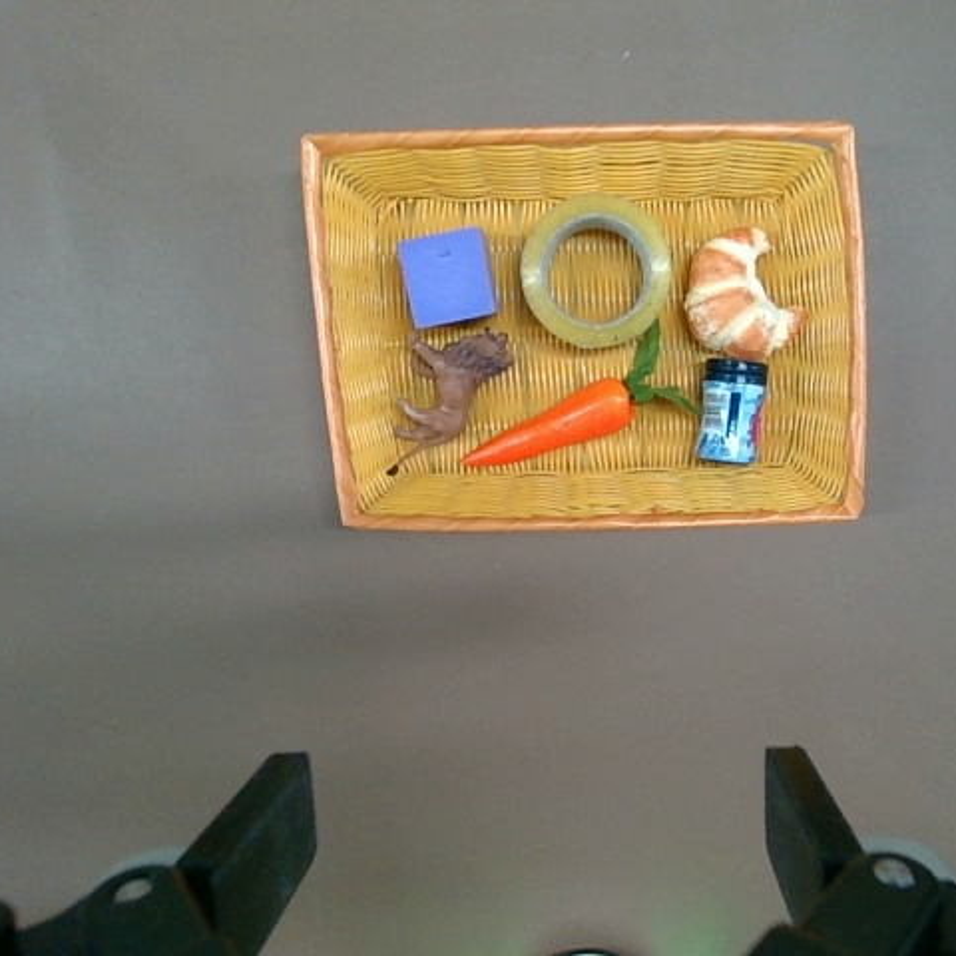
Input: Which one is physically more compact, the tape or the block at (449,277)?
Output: The block.
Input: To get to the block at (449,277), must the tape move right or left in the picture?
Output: Left.
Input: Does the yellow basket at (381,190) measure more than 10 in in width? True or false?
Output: True.
